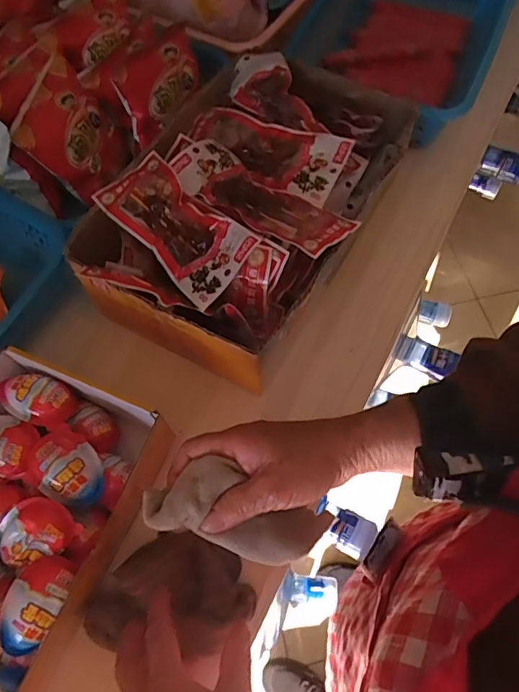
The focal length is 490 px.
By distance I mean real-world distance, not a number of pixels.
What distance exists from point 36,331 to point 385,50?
23.69 inches

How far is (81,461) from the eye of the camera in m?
0.414

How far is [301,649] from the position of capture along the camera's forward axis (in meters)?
1.095

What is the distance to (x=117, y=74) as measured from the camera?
1.711 feet

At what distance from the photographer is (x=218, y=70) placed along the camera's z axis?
0.650m

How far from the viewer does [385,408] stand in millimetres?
365

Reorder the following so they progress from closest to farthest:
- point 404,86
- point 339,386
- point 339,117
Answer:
point 339,386 → point 339,117 → point 404,86

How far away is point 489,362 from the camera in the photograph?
34.9cm

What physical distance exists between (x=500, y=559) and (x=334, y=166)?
1.349ft

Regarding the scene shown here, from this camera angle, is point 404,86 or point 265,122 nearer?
point 265,122

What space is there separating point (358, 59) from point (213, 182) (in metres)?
0.361

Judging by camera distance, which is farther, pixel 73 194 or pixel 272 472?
pixel 73 194

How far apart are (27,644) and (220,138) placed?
1.728 feet

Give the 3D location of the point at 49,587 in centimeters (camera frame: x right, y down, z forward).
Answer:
(-16.1, 18.5, 37.5)

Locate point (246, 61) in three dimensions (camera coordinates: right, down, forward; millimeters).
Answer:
(-15, -341, 587)

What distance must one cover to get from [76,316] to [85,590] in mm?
279

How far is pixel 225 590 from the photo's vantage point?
0.428 metres

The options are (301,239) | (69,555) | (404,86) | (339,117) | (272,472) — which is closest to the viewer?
(272,472)

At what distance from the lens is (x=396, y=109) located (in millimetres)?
577

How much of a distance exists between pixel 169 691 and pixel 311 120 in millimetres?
550

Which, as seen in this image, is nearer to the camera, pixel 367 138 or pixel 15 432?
pixel 15 432

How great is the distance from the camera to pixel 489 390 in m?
0.339

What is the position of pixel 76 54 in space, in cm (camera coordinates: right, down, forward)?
(-22.7, -36.2, 60.7)
